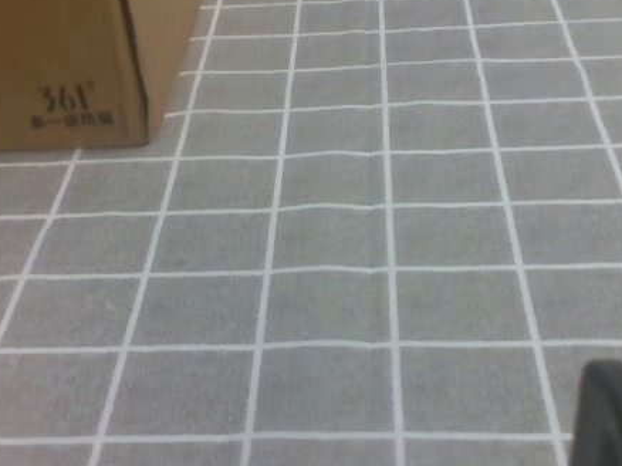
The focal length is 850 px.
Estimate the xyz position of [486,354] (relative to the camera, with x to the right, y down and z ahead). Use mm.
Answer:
(60, 41, 291)

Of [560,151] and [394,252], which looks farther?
[560,151]

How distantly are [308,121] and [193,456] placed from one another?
193 mm

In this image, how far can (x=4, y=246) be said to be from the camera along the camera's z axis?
351mm

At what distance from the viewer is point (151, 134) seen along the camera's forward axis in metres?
0.40

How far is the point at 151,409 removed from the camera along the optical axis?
281mm

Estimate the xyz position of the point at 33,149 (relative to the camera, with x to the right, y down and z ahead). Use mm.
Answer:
(-130, -39, 404)

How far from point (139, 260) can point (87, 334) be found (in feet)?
0.14

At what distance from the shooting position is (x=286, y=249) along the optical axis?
33.9 cm

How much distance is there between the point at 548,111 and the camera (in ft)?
1.32

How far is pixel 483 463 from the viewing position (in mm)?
257

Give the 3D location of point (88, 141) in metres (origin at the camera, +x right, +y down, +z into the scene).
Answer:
(-0.104, -0.043, 0.400)

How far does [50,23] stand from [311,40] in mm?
157

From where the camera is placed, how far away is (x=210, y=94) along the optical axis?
435mm

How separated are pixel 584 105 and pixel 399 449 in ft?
0.71

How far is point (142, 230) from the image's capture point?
354 mm

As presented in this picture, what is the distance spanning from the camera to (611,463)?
9.9cm

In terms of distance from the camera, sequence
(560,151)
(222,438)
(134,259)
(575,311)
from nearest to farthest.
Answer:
(222,438), (575,311), (134,259), (560,151)

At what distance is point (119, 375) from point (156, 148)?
0.14 meters

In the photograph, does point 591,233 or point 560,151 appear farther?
point 560,151

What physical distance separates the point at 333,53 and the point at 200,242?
0.527 ft

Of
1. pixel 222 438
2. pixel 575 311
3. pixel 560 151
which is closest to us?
pixel 222 438

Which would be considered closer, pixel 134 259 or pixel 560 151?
pixel 134 259
